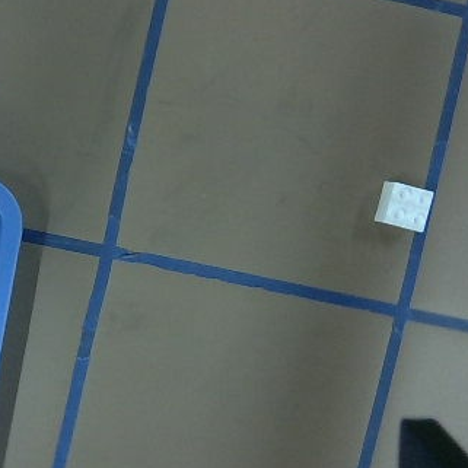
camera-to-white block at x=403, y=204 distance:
0.519 m
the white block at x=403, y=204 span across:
0.038 m
